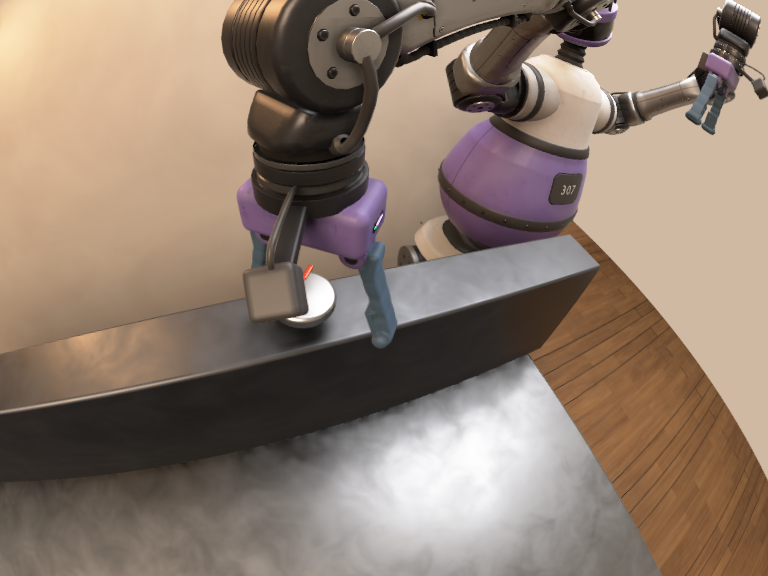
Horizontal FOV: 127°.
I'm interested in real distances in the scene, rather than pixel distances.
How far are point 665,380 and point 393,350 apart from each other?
2114 millimetres

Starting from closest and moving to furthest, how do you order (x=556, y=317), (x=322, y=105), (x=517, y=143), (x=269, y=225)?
1. (x=322, y=105)
2. (x=269, y=225)
3. (x=556, y=317)
4. (x=517, y=143)

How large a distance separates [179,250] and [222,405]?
3.315 ft

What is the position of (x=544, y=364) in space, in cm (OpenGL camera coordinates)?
(78.6, -37.4, -154.0)

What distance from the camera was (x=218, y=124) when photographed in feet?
2.80

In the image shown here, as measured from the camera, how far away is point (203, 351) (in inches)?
10.82

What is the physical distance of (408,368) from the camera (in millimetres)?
407

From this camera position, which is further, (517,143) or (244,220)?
(517,143)

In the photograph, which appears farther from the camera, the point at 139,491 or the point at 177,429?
the point at 139,491

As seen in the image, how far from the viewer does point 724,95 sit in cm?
31.9

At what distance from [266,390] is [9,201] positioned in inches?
47.06

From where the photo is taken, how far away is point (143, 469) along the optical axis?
0.35 m

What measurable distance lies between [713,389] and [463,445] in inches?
95.19

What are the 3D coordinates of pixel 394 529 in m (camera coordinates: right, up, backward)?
(0.014, -0.312, -0.372)

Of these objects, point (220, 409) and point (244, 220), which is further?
point (220, 409)

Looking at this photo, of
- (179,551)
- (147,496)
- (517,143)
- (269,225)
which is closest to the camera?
(269,225)

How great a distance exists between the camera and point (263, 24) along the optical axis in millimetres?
100

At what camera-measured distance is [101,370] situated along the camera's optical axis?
0.24m

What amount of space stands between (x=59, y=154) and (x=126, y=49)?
0.38 m

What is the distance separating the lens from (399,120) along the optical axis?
3.583 ft

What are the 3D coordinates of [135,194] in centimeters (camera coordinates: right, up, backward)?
(-78.8, 29.6, -87.1)

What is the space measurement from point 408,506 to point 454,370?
0.669 ft

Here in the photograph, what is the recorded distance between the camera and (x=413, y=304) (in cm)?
34.8
